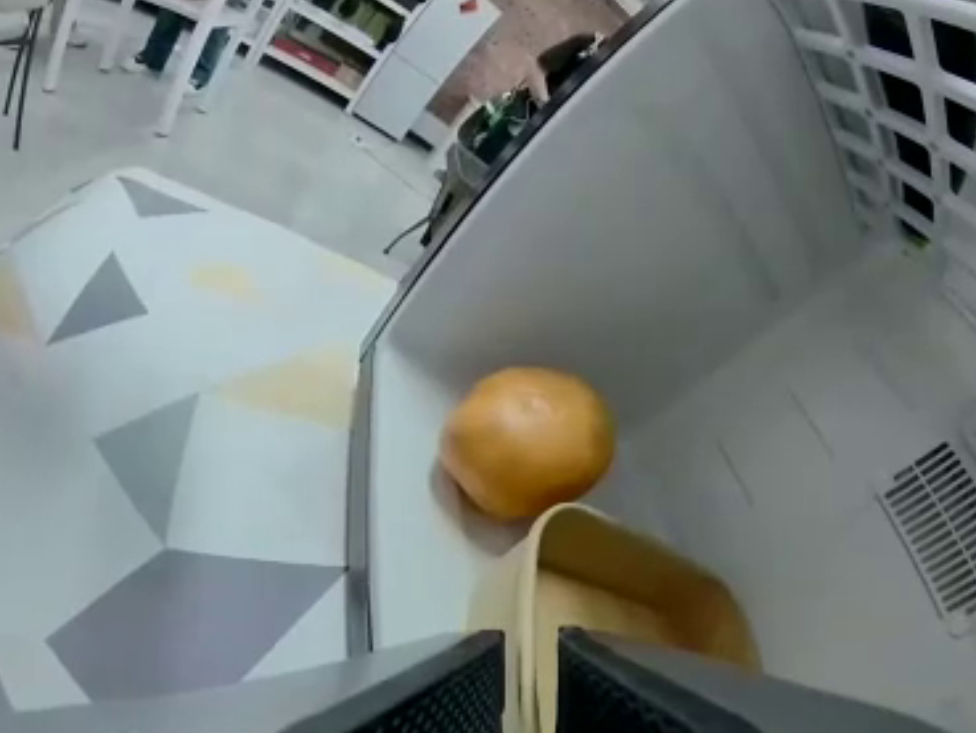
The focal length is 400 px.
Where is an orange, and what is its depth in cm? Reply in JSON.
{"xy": [532, 440], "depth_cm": 16.2}
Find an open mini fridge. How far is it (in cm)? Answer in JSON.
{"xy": [741, 287], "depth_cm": 21.8}
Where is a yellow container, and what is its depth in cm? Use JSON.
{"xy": [667, 599], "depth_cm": 20.0}
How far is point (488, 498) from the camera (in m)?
0.167
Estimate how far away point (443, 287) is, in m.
0.192
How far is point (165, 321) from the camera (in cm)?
17.8
